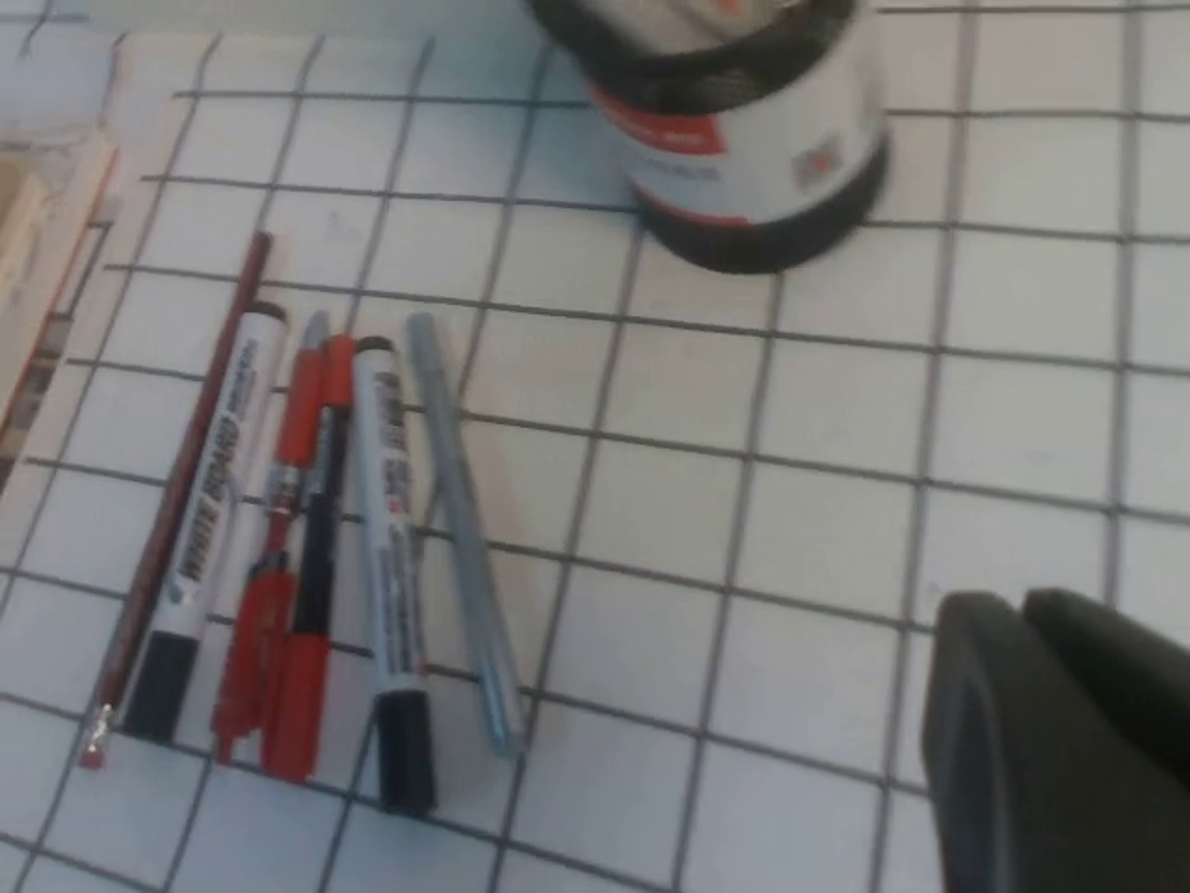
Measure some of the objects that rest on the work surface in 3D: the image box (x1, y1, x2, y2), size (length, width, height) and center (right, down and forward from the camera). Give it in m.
- white whiteboard marker: [123, 303, 286, 742], [0.144, 0.015, 0.015], [-0.121, 0.021, 0.362] m

